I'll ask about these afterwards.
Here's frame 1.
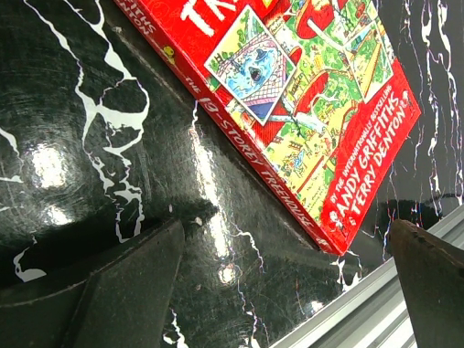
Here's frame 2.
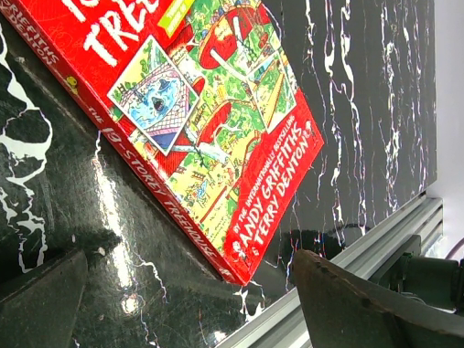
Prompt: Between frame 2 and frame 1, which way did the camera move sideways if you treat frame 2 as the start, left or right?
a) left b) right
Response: a

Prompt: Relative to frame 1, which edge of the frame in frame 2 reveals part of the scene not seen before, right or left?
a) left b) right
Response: b

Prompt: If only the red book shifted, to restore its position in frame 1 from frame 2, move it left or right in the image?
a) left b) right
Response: b

